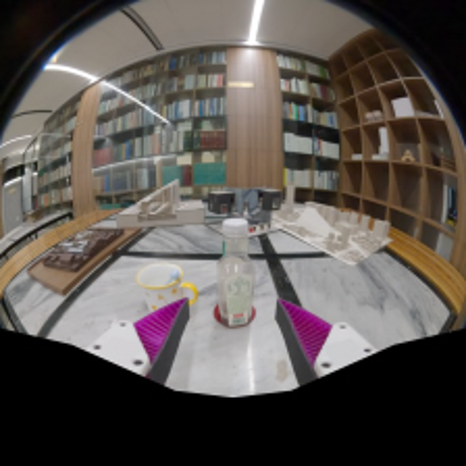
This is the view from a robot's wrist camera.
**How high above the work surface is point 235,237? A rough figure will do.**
Its height is 191 millimeters.

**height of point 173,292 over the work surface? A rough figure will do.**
It's 69 millimeters up.

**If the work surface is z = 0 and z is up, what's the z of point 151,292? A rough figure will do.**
Its height is 78 millimeters.

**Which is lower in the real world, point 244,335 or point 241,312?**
Point 244,335 is lower.

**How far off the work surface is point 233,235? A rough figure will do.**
Its height is 194 millimeters.

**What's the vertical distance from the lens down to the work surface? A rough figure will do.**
It's 284 millimeters up.

